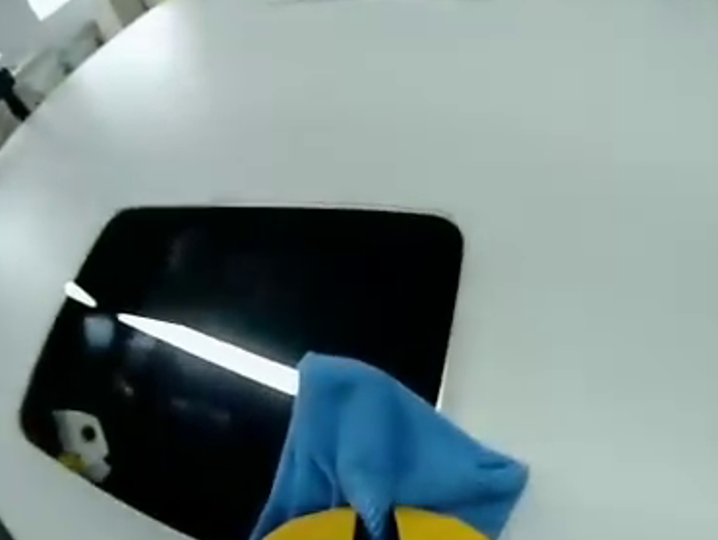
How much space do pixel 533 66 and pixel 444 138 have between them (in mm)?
119

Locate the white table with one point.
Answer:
(645, 202)

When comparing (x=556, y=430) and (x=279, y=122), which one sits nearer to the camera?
(x=556, y=430)

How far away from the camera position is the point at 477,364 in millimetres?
145

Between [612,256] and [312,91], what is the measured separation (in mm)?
225

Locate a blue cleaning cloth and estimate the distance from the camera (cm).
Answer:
(382, 455), 10.7 cm

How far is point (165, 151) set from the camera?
0.279 meters

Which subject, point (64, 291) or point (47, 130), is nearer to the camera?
point (64, 291)

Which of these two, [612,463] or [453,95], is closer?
[612,463]

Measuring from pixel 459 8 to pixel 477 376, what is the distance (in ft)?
1.211

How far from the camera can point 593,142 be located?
0.204m

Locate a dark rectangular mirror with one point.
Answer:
[248,347]

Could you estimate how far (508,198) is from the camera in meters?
0.188

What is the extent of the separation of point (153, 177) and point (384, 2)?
0.305m

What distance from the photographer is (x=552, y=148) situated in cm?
20.5

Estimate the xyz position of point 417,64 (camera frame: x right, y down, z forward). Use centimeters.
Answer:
(4.3, -15.5, 27.8)

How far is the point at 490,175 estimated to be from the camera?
0.654 ft

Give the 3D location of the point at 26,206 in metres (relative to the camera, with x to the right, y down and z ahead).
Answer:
(-0.340, -0.081, 0.316)

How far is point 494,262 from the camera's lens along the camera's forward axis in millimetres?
169

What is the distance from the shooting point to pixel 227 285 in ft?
0.605
